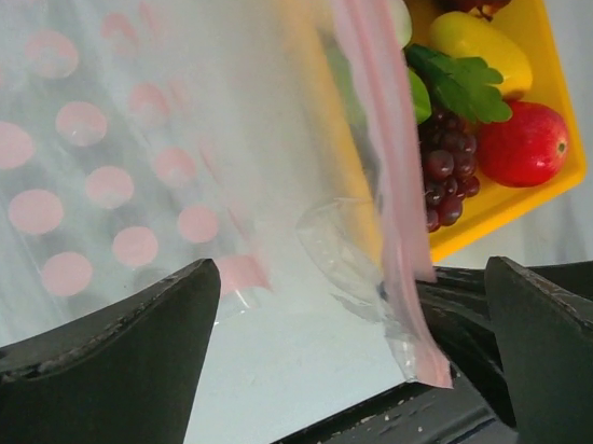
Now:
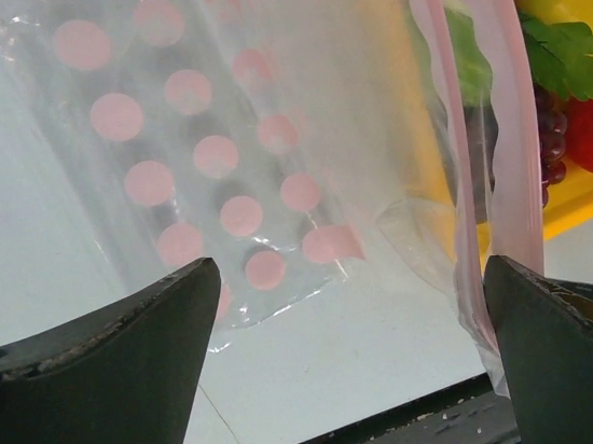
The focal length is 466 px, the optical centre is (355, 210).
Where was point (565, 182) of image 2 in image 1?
[479, 195]
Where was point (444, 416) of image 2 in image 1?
[386, 417]
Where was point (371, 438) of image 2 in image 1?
[318, 443]
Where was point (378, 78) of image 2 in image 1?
[308, 108]
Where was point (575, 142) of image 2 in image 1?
[485, 159]
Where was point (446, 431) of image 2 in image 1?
[389, 432]
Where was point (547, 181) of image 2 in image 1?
[462, 194]
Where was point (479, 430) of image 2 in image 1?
[419, 429]
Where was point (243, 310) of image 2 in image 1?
hidden
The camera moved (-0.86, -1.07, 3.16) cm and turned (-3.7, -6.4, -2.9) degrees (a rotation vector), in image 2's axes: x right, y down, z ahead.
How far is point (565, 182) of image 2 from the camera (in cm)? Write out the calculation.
Match in image 1: (479, 195)
Lens distortion: small
With the camera's turn undone = (479, 195) rotated by (3.7, 6.4, 2.9) degrees = (539, 172)
Shift in x = 539 − 565 = -26 px
Pixels from centre = 539 − 355 = 184 px
Depth = (focal length × move right − pixels from centre × move ahead) / shift = (466 × (-0.86) − 184 × 3.16) / (-26) = (-400.76 − 581.44) / (-26) = -982.2 / (-26) = 37.8 cm
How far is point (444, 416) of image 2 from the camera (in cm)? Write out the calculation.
Match in image 1: (386, 417)
Lens distortion: small
With the camera's turn undone = (386, 417) rotated by (3.7, 6.4, 2.9) degrees = (428, 387)
Shift in y = 387 − 416 = -29 px
Pixels from centre = 387 − 210 = 177 px
Depth = (focal length × move down − pixels from centre × move ahead) / shift = (466 × (-1.07) − 177 × 3.16) / (-29) = (-498.62 − 559.32) / (-29) = -1057.94 / (-29) = 36.5 cm
